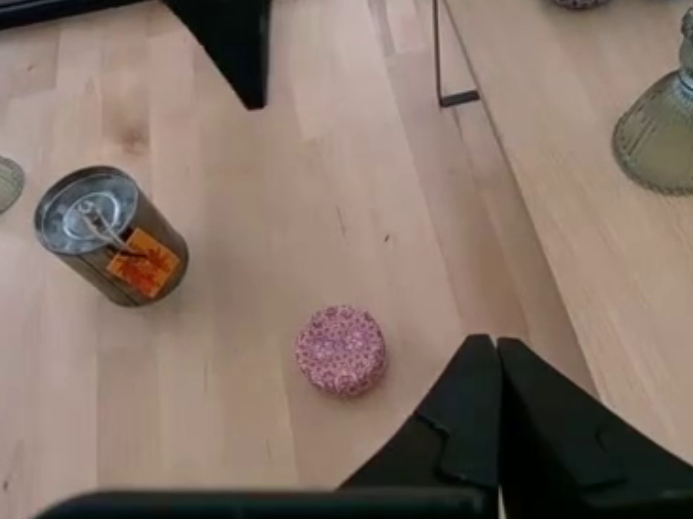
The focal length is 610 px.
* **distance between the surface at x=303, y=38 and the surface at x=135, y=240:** 303 mm
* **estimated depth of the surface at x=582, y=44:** 389 mm
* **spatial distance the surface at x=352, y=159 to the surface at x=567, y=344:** 253 mm
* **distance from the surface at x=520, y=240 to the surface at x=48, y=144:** 458 mm
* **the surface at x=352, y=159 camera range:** 561 mm
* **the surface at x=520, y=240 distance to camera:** 491 mm
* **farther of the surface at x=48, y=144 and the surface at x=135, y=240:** The surface at x=48, y=144
